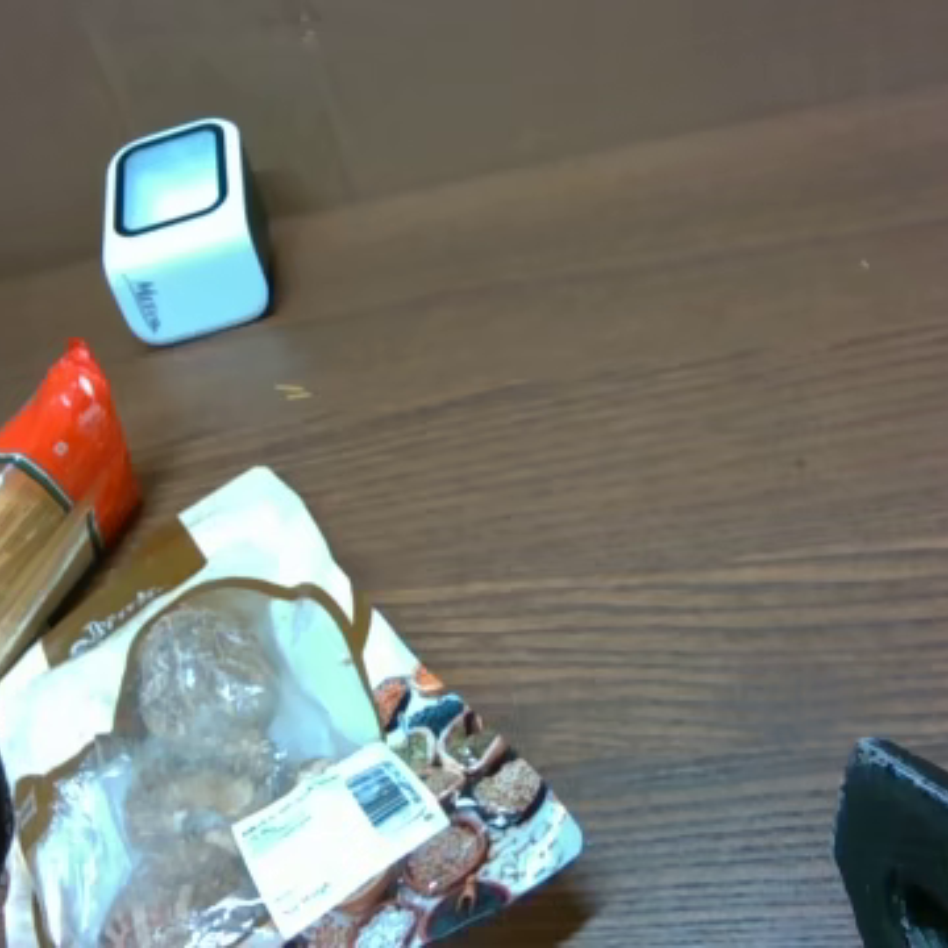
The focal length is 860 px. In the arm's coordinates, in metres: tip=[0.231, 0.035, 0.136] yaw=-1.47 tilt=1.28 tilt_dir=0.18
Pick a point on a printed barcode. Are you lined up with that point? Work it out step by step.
Printed barcode: pixel (383, 793)
Where the gripper would land if it went straight down: below the picture
Offset right in the picture ≈ -0.041 m
Offset up in the picture ≈ 0.064 m
Picture right, in the arm's axes = (cos(yaw), sin(yaw)) = (cos(-1.47), sin(-1.47)) = (0.101, -0.995)
Picture up, in the arm's axes = (-sin(yaw), cos(yaw)) = (0.995, 0.101)
Move = offset right × picture right + offset up × picture up = -0.041 × (0.101, -0.995) + 0.064 × (0.995, 0.101) = (0.060, 0.047) m
Goal = tip + move = (0.231, 0.035) + (0.060, 0.047) = (0.291, 0.082) m
Length of the move = √(0.060² + 0.047²) = 0.076 m
Lined up (within 0.02 m)? 0.076 ≥ 0.02, so no
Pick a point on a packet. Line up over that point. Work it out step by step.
Packet: pixel (272, 793)
Where the gripper would land if it went straight down: below the picture
Offset right in the picture ≈ -0.074 m
Offset up in the picture ≈ 0.070 m
Picture right, in the arm's axes = (cos(yaw), sin(yaw)) = (cos(-1.47), sin(-1.47)) = (0.101, -0.995)
Picture up, in the arm's axes = (-sin(yaw), cos(yaw)) = (0.995, 0.101)
Move = offset right × picture right + offset up × picture up = -0.074 × (0.101, -0.995) + 0.070 × (0.995, 0.101) = (0.062, 0.081) m
Goal = tip + move = (0.231, 0.035) + (0.062, 0.081) = (0.293, 0.116) m
Length of the move = √(0.062² + 0.081²) = 0.102 m
Lined up to begin with (within 0.02 m)? 0.102 ≥ 0.02, so no
